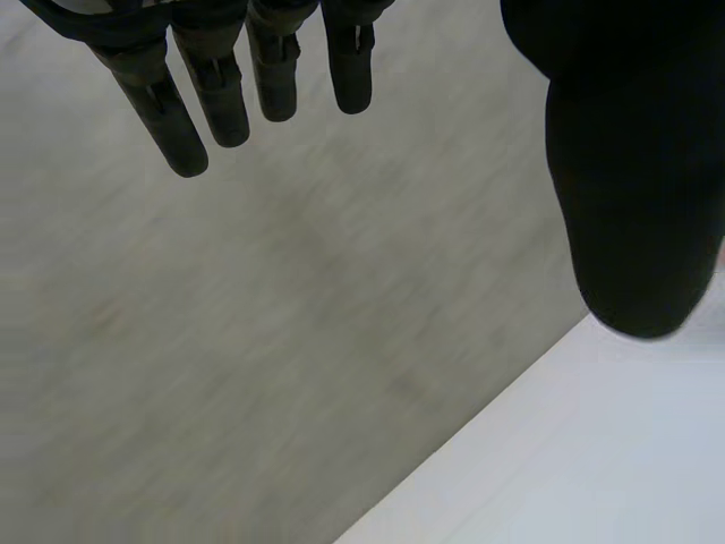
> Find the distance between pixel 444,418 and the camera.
668 mm
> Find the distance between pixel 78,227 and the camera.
554 mm
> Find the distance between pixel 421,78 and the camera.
760 mm
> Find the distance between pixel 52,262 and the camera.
539 mm
